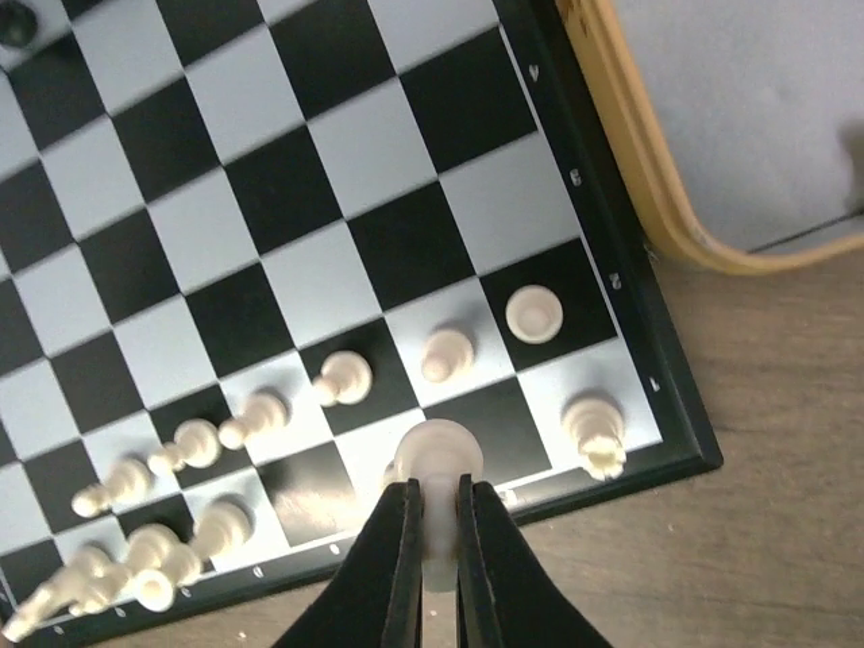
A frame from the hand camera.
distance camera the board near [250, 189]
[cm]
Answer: Roughly 16.8 cm.
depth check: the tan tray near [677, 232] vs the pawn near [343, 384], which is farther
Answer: The more distant is the pawn.
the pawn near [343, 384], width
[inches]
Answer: Roughly 0.7 in.
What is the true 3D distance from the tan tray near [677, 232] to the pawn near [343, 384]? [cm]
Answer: ~9.9 cm
